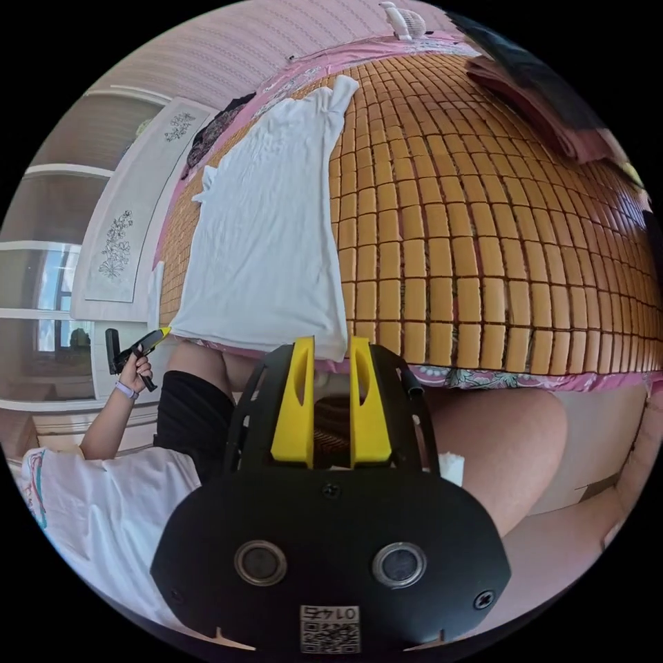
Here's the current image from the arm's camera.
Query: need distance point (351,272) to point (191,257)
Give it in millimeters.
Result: ~518 mm.
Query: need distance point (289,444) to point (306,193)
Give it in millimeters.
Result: ~299 mm.
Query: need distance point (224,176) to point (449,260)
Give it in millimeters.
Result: ~655 mm.
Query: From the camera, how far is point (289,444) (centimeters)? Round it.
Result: ~6 cm.
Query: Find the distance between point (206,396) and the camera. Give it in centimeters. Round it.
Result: ~37 cm.
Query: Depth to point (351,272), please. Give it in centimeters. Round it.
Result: ~20 cm.
